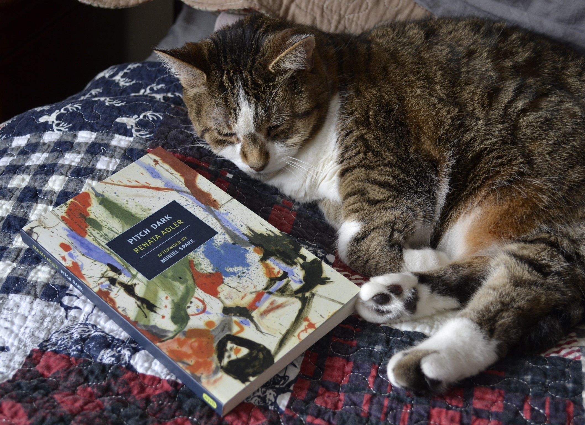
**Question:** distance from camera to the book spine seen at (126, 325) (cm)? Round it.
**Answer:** 43cm

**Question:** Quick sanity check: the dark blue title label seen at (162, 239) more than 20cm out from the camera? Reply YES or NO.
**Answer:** YES

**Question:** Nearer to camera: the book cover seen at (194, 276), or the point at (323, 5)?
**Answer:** the book cover seen at (194, 276)

